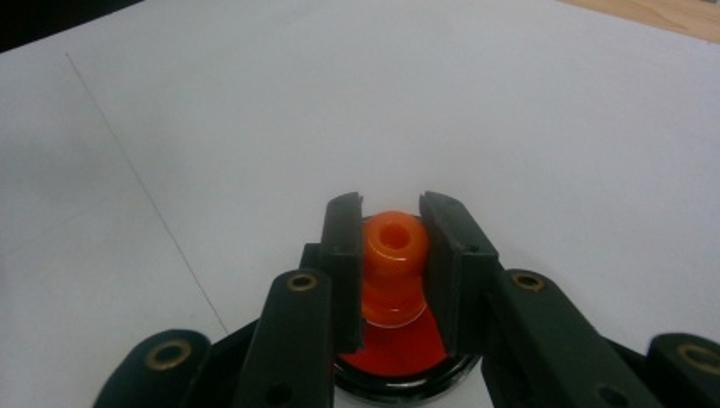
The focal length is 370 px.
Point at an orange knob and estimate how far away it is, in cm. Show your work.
Pixel: (396, 235)
Opposite edges: (393, 327), (396, 211)
Size in the image = sqrt((396 - 393)^2 + (327 - 211)^2) = 116 px
Physical size ≈ 3.1 cm
Distance from the camera = focal length * physical size / size in the image = 370 * 3.1 / 116 = 9.9 cm
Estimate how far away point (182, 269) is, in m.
0.16
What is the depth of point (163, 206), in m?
0.18
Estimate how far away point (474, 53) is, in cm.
23.5
